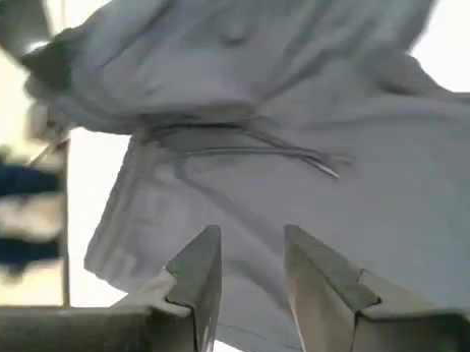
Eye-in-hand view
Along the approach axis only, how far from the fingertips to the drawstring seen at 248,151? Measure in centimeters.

around 24.1 cm

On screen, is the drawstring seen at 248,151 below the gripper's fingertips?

no

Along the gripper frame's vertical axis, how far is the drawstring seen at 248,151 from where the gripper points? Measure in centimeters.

down by 3.3 cm

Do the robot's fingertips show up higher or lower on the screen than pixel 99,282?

higher

